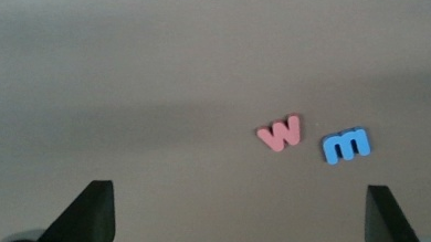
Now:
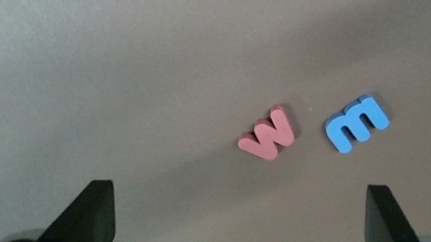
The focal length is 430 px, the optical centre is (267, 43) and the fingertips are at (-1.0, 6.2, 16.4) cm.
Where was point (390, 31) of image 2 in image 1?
[391, 88]
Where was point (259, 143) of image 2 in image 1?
[272, 136]
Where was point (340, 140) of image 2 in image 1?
[331, 153]
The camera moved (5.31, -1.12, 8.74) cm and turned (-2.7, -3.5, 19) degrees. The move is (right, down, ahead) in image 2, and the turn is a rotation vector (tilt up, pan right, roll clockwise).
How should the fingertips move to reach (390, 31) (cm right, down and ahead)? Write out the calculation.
In image 1: (391, 88)
Lens distortion: small
Corrected for the turn = (391, 88) rotated by (2.7, 3.5, -19) degrees = (424, 21)
Parallax in x = 424 - 390 = 34 px
Pixels from centre = 424 - 267 = 157 px
Depth = (focal length * move right - pixels from centre * move ahead) / parallax = (430 * 5.31 - 157 * 8.74) / 34 = (2283.3 - 1372.18) / 34 = 911.12 / 34 = 26.8 cm
Right of the camera = (x - centre x) * depth / focal length = (390 - 267) * 26.8 / 430 = 7.7 cm
Down from the camera = (y - centre y) * depth / focal length = (31 - 43) * 26.8 / 430 = -0.7 cm
From the fingertips = (right, down, depth) - fingertips = (7.7, -0.7, 26.8) - (-1.0, 6.2, 16.4) = (8.7, -6.9, 10.4) cm
Between the fingers? no
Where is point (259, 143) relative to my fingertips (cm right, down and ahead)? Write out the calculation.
In image 1: (272, 136)
Lens distortion: small
Corrected for the turn = (272, 136) rotated by (2.7, 3.5, -19) degrees = (324, 105)
Parallax in x = 324 - 259 = 65 px
Pixels from centre = 324 - 267 = 57 px
Depth = (focal length * move right - pixels from centre * move ahead) / parallax = (430 * 5.31 - 57 * 8.74) / 65 = (2283.3 - 498.18) / 65 = 1785.12 / 65 = 27.5 cm
Right of the camera = (x - centre x) * depth / focal length = (259 - 267) * 27.5 / 430 = -0.5 cm
Down from the camera = (y - centre y) * depth / focal length = (143 - 43) * 27.5 / 430 = 6.4 cm
From the fingertips = (right, down, depth) - fingertips = (-0.5, 6.4, 27.5) - (-1.0, 6.2, 16.4) = (0.5, 0.2, 11.1) cm
Between the fingers? no
